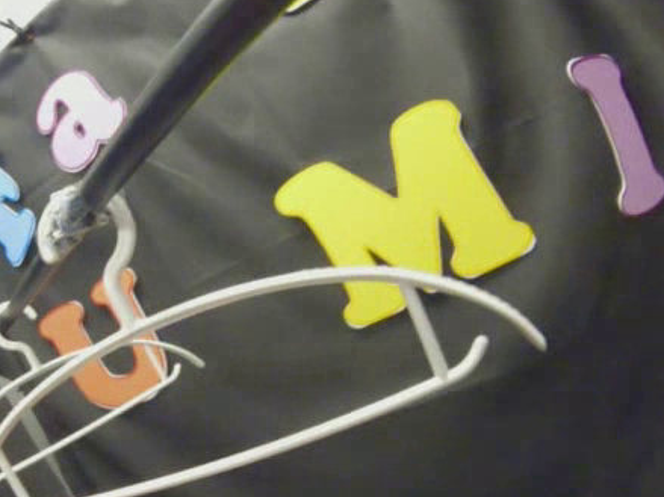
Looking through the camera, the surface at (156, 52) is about 33.8 in away.
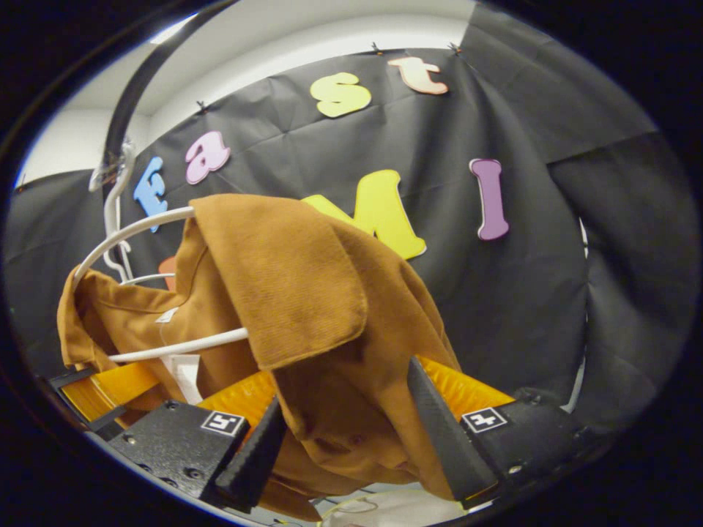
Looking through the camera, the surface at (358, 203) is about 26.6 in away.
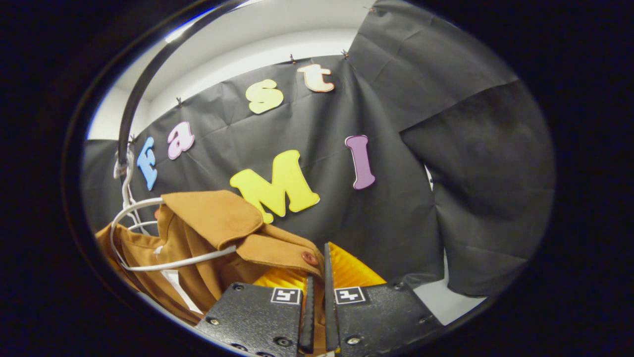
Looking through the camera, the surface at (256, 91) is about 28.7 in away.
